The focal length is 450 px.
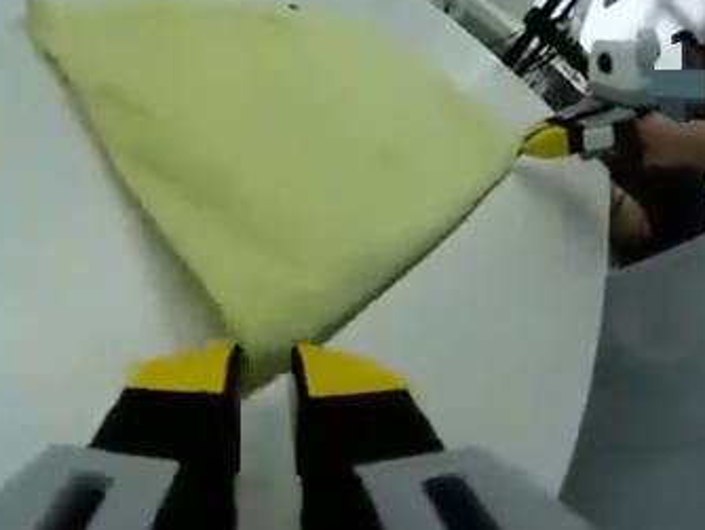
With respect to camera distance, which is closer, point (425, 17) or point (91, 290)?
point (91, 290)

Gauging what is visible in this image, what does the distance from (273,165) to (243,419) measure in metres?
0.115

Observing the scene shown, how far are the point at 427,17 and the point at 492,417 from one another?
67.6cm

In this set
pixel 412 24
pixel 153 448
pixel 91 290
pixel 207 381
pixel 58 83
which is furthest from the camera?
pixel 412 24

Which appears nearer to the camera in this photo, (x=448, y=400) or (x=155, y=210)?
(x=155, y=210)

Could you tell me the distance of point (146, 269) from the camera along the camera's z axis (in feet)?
0.451

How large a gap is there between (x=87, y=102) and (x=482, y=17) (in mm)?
2308

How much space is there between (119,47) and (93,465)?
0.201m

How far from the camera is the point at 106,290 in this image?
0.125m

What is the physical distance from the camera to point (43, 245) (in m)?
0.117

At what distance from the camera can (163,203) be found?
0.496 feet

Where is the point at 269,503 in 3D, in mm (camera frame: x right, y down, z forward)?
(-20, 73, 118)

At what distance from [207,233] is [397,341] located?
9.0cm

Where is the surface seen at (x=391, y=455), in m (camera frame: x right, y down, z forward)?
(0.008, 0.035, 0.077)

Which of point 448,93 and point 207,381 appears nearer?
point 207,381

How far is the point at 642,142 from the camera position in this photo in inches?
15.00

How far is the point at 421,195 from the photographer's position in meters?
0.260

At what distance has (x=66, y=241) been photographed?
0.123 metres

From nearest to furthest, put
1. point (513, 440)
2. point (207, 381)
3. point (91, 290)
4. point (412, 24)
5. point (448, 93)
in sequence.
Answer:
point (207, 381) → point (91, 290) → point (513, 440) → point (448, 93) → point (412, 24)

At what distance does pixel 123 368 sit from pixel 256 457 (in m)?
0.047

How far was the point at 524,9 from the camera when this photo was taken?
3.819 m

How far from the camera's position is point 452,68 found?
0.524 metres

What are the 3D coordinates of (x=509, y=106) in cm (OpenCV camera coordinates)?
(23.0, -20.7, 57.4)
